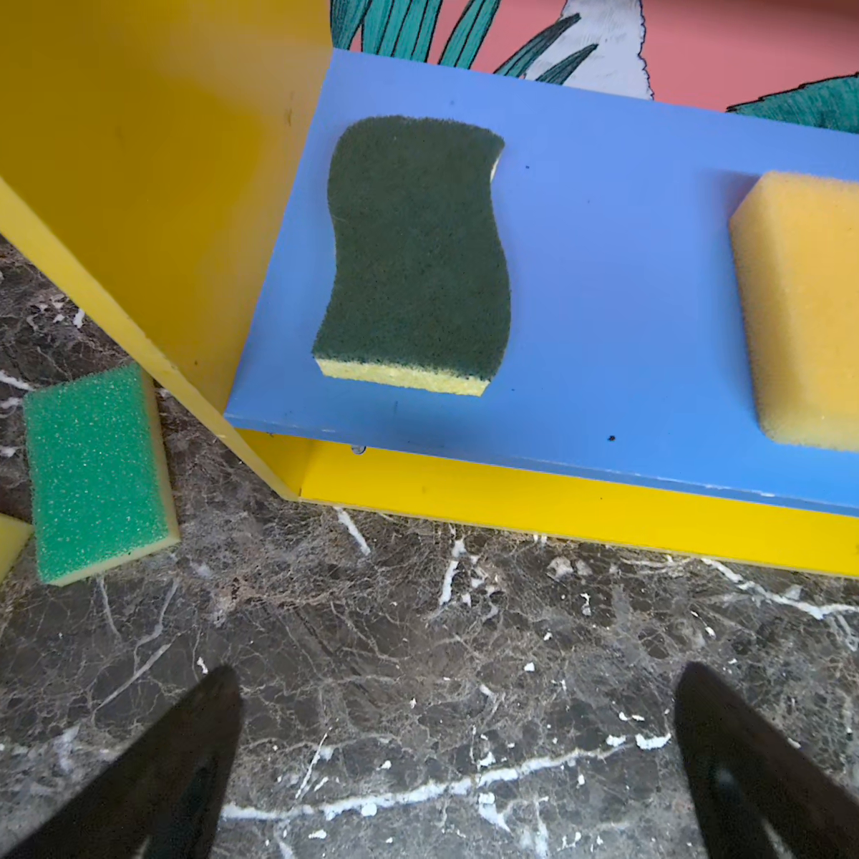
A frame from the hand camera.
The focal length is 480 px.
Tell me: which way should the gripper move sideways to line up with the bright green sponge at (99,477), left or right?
left
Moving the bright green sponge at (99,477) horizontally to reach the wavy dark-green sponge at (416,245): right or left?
right
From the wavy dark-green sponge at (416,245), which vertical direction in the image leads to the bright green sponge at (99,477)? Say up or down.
down
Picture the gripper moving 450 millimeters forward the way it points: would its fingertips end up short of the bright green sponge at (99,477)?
no
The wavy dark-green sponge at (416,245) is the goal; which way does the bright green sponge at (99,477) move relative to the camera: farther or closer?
closer
